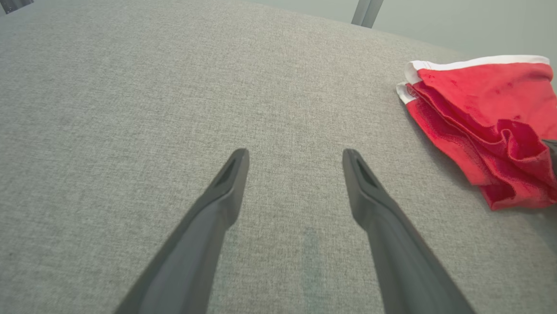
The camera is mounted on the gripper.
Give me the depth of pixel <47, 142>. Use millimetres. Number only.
150
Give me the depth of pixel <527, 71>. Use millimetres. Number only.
195
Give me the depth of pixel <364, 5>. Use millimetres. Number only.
616
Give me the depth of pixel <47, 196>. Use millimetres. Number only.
133
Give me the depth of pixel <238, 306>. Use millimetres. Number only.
121
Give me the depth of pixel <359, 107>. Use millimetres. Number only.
210
